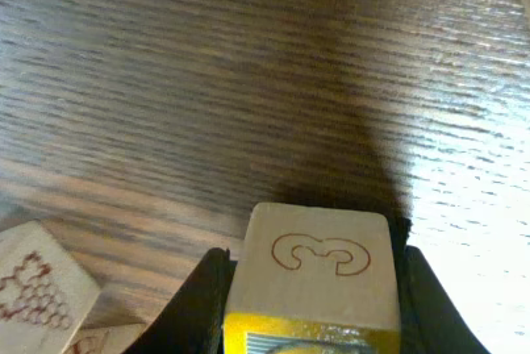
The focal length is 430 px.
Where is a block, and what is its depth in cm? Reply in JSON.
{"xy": [312, 303], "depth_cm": 7.1}
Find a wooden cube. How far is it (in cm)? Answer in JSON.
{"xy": [13, 290], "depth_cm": 10.3}
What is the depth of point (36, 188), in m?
0.11
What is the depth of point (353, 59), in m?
0.08
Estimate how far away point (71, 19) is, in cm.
8.7
